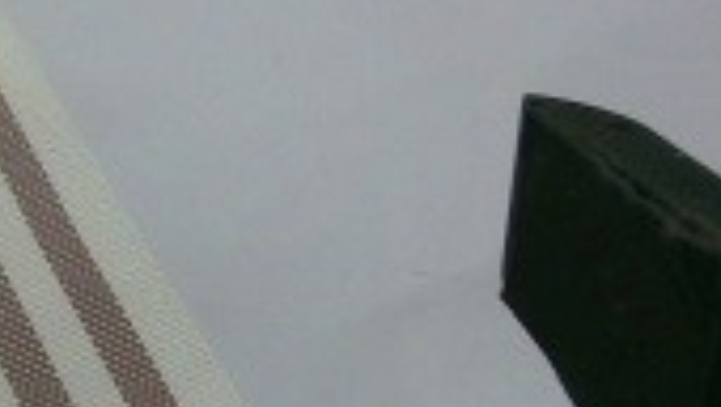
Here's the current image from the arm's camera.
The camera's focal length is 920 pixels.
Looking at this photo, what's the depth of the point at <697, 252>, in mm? Approximately 78mm.
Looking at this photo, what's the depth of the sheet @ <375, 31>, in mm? Approximately 331mm.
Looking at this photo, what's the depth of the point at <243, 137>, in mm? Approximately 280mm.
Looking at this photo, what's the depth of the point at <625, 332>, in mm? Approximately 88mm.
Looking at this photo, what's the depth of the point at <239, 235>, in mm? Approximately 258mm.
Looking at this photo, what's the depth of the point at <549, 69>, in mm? Approximately 350mm.
